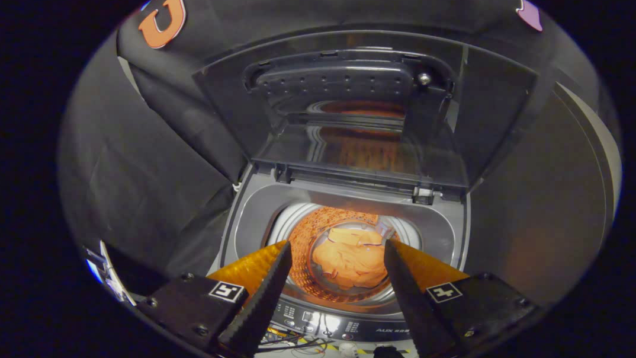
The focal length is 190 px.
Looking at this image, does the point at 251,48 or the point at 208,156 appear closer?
the point at 251,48

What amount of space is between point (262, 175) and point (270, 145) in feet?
0.341

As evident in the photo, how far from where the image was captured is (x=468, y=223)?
21.0 cm

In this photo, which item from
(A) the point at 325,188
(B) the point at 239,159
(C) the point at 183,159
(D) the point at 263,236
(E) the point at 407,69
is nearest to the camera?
(E) the point at 407,69

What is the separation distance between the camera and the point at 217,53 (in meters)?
0.376

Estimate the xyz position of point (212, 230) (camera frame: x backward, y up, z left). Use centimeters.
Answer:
(-112.9, -39.6, 71.5)

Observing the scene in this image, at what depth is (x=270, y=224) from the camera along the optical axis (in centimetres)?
39.3

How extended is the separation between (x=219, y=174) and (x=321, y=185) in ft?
3.091

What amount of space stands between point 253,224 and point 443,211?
1.115ft

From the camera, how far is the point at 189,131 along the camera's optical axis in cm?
75.9

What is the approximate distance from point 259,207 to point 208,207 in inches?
35.42

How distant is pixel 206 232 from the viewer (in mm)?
1083

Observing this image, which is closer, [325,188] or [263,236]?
[325,188]

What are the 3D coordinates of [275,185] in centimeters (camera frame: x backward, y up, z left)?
(-34.5, -1.4, 7.7)

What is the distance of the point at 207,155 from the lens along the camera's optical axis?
0.921 m

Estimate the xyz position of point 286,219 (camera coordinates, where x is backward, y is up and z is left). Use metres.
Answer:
(-0.397, -0.096, 0.068)

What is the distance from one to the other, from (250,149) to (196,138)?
2.398 feet

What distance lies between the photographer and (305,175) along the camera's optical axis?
1.068ft

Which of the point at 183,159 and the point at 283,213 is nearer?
the point at 283,213

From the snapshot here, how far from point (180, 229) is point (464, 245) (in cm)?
125.4

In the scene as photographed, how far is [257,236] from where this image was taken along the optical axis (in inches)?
14.56

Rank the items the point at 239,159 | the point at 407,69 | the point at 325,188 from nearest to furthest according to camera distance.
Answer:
the point at 407,69 → the point at 325,188 → the point at 239,159

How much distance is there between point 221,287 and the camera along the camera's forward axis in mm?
69
